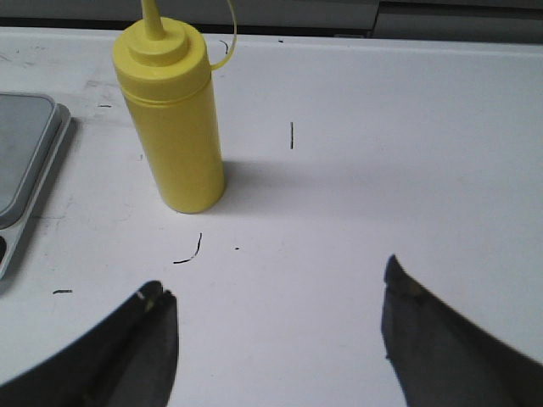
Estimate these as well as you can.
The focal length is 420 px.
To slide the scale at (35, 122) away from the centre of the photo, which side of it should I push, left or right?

right

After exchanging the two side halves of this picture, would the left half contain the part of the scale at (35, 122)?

no

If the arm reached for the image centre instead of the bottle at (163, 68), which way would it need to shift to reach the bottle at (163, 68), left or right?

left

